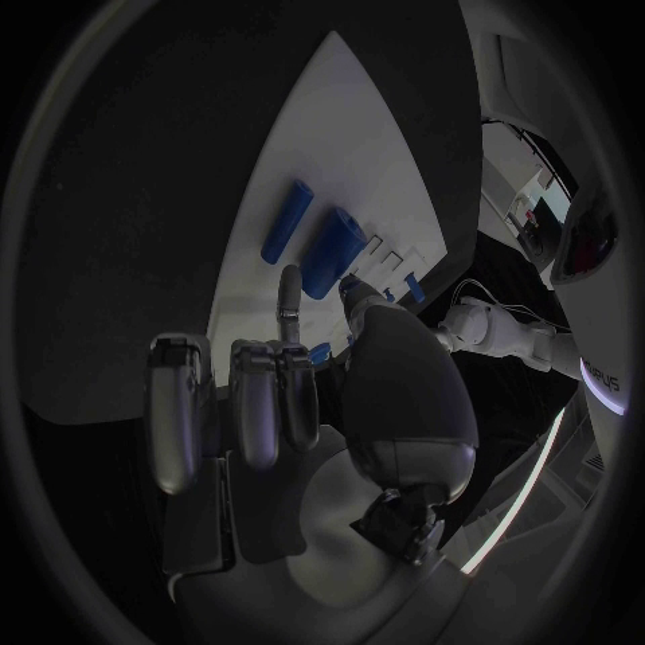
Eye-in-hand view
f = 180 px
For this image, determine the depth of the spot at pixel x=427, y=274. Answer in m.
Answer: roughly 0.355 m
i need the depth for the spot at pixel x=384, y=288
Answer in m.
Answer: roughly 0.280 m
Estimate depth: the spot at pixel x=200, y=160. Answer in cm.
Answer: roughly 6.8 cm
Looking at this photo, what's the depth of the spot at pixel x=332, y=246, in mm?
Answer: roughly 122 mm
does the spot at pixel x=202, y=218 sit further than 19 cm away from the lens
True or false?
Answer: false
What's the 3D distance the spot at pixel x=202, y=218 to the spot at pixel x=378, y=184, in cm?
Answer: roughly 12.8 cm
